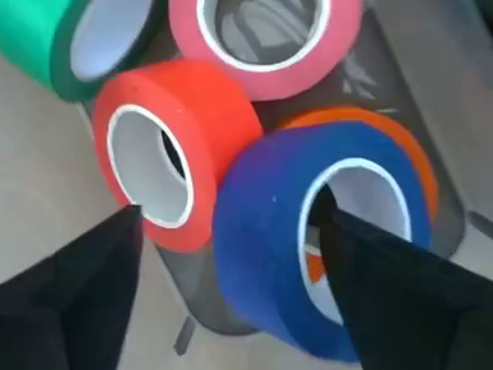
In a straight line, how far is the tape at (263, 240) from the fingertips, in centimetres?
I'd put it at 1.2 centimetres.
